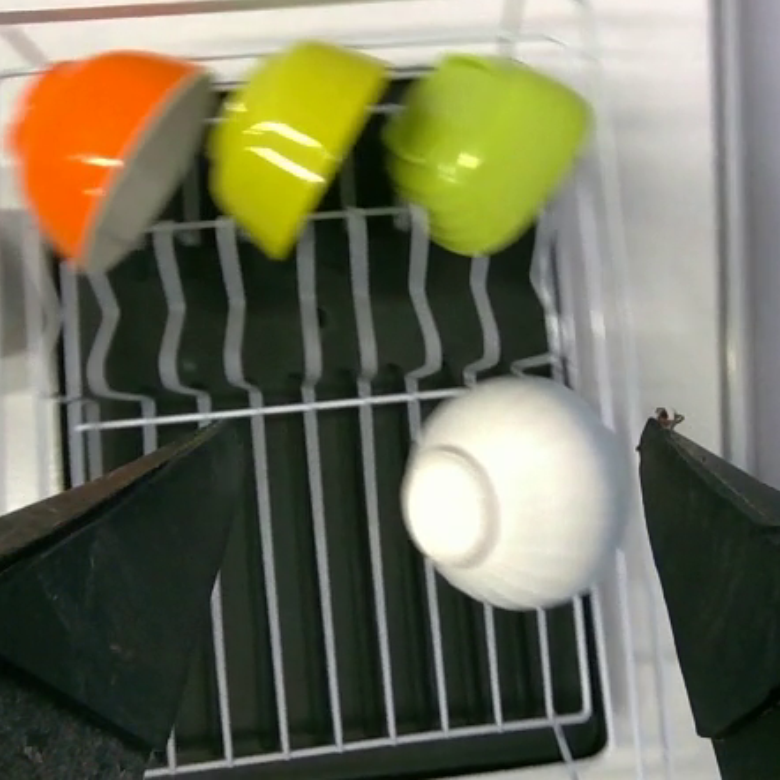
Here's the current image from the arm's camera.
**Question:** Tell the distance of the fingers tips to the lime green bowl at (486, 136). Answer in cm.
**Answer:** About 20.6 cm.

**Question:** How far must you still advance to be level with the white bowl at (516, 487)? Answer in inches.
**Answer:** About 2.7 in.

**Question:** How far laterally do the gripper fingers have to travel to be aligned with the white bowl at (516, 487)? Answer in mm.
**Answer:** Right by 29 mm.

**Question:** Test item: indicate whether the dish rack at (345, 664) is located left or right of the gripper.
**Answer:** Left.

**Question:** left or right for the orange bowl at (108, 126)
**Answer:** Left.

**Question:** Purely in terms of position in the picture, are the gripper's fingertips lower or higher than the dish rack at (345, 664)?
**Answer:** Higher.

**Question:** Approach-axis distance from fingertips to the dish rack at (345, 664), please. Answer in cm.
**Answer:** About 3.1 cm.

